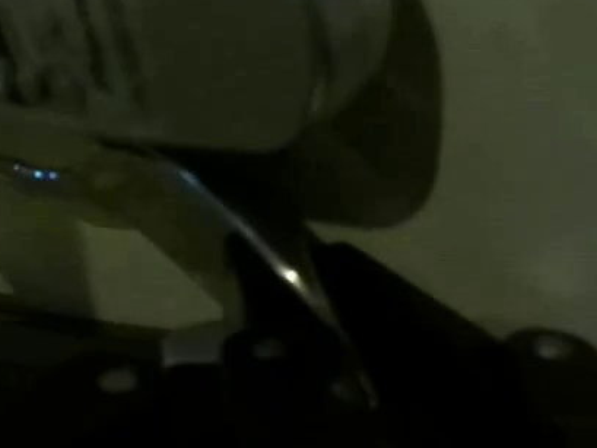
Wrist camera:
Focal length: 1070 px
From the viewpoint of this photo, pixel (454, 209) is 6.2 inches away.
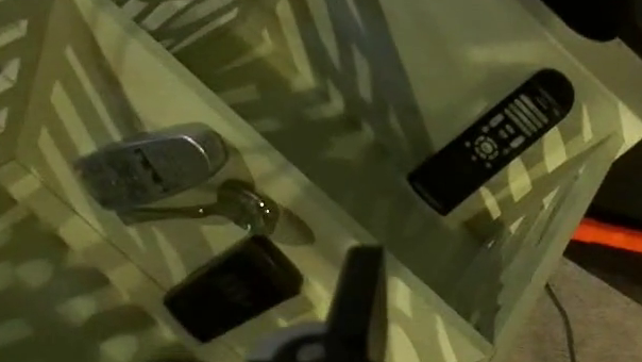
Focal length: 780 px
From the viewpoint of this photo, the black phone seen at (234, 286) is 23.3 inches away.
